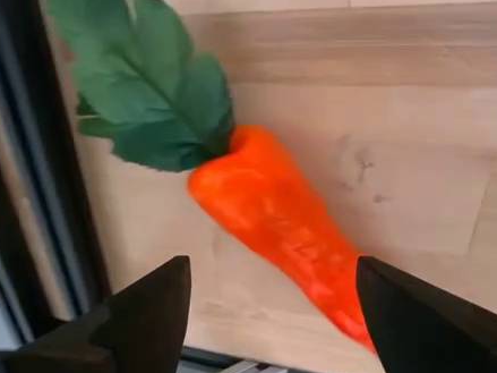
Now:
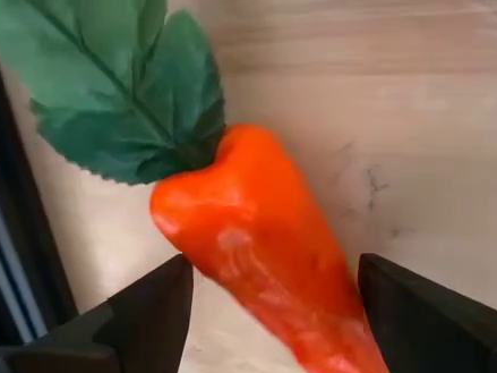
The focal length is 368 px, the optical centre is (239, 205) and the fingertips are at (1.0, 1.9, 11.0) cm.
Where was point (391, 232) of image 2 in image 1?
[375, 199]
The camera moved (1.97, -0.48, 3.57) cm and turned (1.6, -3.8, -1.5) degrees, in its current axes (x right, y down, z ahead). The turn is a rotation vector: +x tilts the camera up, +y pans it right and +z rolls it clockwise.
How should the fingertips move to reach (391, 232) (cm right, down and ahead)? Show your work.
Same point in image 1: (375, 199)
Lens distortion: small
With the camera's turn undone = (375, 199) rotated by (-1.6, 3.8, 1.5) degrees = (403, 213)
Disparity in y = 213 - 232 = -19 px
Pixels from centre = 213 - 205 = 8 px
Depth = (focal length × move down - pixels from centre × move ahead) / disparity = (368 × (-0.48) - 8 × 3.57) / (-19) = (-176.64 - 28.56) / (-19) = -205.2 / (-19) = 10.8 cm
Right of the camera = (x - centre x) × depth / focal length = (391 - 239) × 10.8 / 368 = 4.5 cm
Down from the camera = (y - centre y) × depth / focal length = (232 - 205) × 10.8 / 368 = 0.8 cm
From the fingertips = (right, down, depth) - fingertips = (4.5, 0.8, 10.8) - (1.0, 1.9, 11.0) = (3.5, -1.1, -0.2) cm
Would closing now pinch that exact spot? maybe
